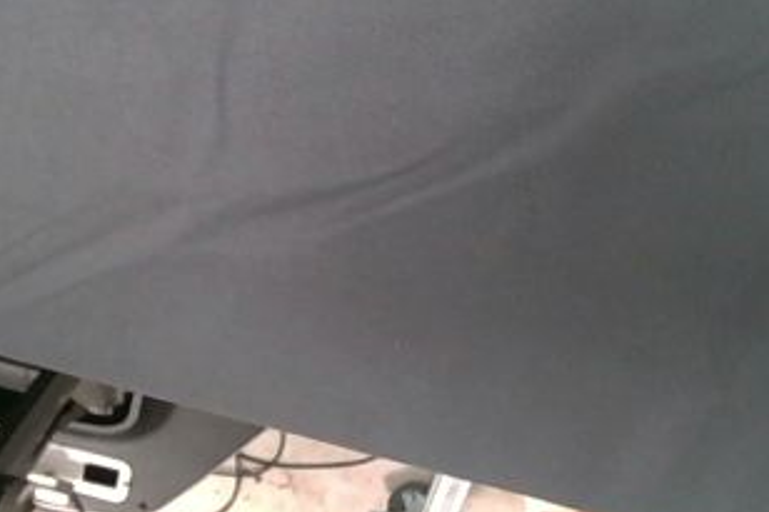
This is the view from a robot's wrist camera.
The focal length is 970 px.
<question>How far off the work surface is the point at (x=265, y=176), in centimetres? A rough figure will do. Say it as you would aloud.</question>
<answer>zero centimetres</answer>
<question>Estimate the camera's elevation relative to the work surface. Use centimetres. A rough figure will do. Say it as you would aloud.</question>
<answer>twenty-one centimetres</answer>
